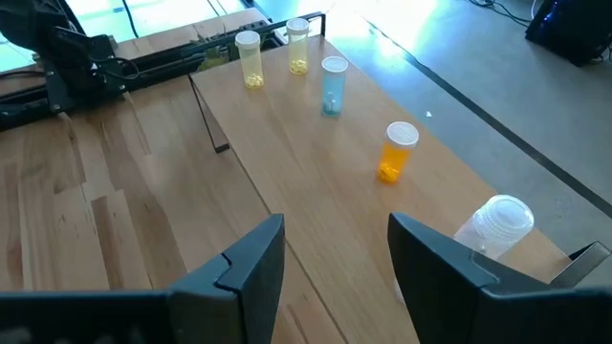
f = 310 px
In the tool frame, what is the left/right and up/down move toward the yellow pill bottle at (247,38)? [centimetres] Left by 8.3cm / up by 7.4cm
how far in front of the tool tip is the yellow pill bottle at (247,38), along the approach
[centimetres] 27.1cm
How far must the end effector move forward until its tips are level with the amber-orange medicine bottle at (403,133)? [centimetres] 15.6cm
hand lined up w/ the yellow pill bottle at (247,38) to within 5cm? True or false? False
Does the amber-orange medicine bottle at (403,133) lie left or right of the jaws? Right
